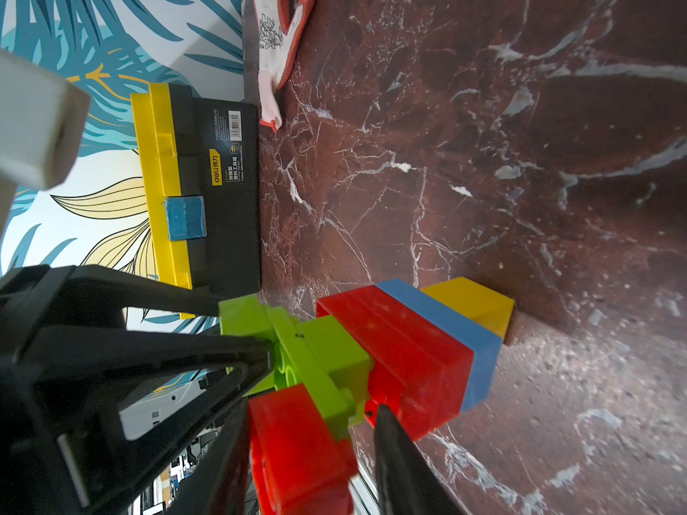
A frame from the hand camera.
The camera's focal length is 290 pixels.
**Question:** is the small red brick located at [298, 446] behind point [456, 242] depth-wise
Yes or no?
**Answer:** No.

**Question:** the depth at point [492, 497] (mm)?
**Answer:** 203 millimeters.

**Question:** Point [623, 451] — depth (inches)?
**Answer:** 5.7 inches.

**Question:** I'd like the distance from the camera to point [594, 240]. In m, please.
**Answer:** 0.140 meters.

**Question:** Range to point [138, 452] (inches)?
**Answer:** 3.9 inches.

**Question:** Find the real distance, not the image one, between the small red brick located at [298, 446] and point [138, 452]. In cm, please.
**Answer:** 6.7 centimeters.

